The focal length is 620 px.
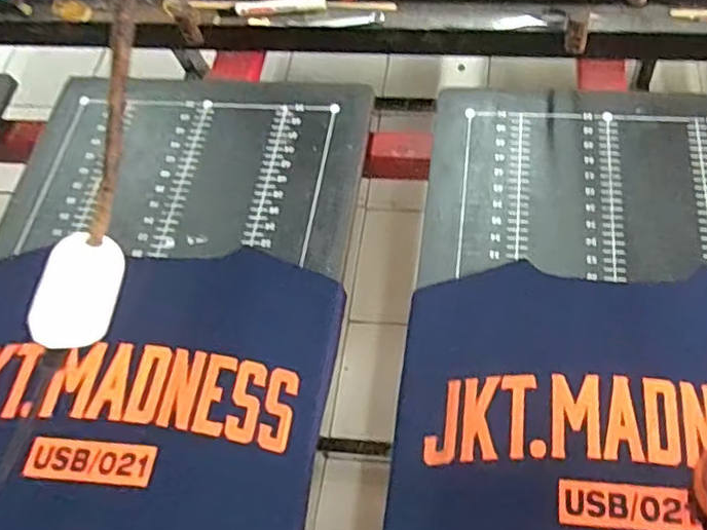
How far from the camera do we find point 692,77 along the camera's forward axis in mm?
691

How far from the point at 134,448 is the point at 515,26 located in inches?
24.96

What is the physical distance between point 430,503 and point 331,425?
99.9 cm

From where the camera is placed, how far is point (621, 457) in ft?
1.769

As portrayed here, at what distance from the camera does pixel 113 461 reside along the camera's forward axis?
64.3 cm

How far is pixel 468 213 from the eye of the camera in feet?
2.174

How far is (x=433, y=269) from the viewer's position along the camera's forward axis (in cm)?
64.5

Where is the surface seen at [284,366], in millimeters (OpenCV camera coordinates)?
(-62, 96, 639)

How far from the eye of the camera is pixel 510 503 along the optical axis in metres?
0.551

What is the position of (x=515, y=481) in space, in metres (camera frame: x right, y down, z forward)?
(0.146, 0.190, 0.555)

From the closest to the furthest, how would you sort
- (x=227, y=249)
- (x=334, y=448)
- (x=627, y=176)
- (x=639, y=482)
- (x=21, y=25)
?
(x=639, y=482) → (x=627, y=176) → (x=227, y=249) → (x=21, y=25) → (x=334, y=448)

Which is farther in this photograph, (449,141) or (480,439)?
(449,141)

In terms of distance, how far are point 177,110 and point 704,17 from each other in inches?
26.54

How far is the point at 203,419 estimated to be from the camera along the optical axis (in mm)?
636

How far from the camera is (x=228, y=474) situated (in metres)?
0.611

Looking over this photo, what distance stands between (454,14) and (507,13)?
0.069m

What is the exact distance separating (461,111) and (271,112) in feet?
0.762

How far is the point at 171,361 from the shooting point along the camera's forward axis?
671 millimetres

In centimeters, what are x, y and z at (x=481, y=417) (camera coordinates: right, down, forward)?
(12.1, 14.0, 57.9)

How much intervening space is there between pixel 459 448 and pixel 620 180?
331 millimetres

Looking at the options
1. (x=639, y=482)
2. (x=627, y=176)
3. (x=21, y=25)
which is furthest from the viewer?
(x=21, y=25)

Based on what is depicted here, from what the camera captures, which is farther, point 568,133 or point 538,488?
point 568,133
